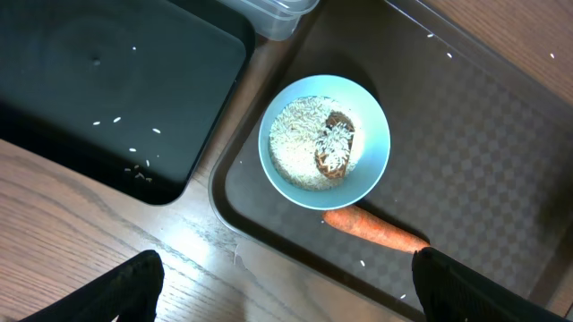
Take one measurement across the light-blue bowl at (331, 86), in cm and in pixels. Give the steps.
Actual span ~ 12.1 cm
Edge pixels: (277, 95), (371, 189)
Span in pixels = sqrt((371 - 277)**2 + (189 - 95)**2) = 133 px
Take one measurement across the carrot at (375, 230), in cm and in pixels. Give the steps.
Actual span ~ 2.5 cm
Edge pixels: (371, 242), (380, 219)
Span in pixels = sqrt((380 - 371)**2 + (242 - 219)**2) = 25 px
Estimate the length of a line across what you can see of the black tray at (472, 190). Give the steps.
Actual span ~ 30.7 cm
Edge pixels: (353, 290), (480, 44)
Span in pixels = sqrt((480 - 353)**2 + (290 - 44)**2) = 277 px
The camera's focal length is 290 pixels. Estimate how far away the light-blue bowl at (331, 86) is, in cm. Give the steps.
Depth = focal length * actual span / span in pixels = 290 * 12.1 / 133 = 26.4 cm
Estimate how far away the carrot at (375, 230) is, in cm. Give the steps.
Depth = focal length * actual span / span in pixels = 290 * 2.5 / 25 = 29.0 cm
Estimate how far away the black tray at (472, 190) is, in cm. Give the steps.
Depth = focal length * actual span / span in pixels = 290 * 30.7 / 277 = 32.1 cm
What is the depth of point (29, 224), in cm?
28.0
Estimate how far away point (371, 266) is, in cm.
32.1
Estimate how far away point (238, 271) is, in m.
0.307
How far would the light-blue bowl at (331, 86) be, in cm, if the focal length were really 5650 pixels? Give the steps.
Depth = focal length * actual span / span in pixels = 5650 * 12.1 / 133 = 514.0 cm
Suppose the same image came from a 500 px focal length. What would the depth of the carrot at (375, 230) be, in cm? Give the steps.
Depth = focal length * actual span / span in pixels = 500 * 2.5 / 25 = 50.0 cm
